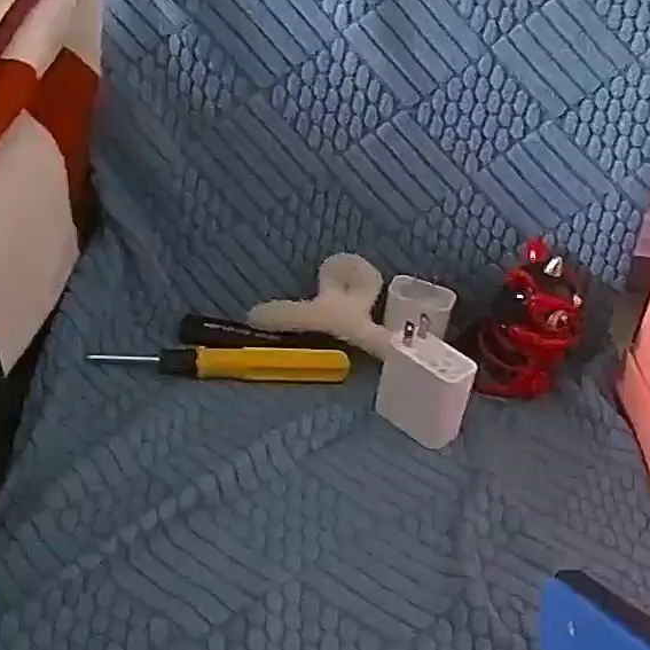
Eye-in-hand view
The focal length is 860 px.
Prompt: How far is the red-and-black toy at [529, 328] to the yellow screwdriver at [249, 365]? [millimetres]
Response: about 181 millimetres

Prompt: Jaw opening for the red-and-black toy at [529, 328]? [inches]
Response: about 2.3 inches

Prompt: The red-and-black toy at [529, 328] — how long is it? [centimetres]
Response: about 9.9 centimetres

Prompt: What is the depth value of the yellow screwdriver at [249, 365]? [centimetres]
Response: about 53.9 centimetres

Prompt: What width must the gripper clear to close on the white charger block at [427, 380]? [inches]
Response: about 2.2 inches

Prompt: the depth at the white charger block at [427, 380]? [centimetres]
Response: about 49.4 centimetres

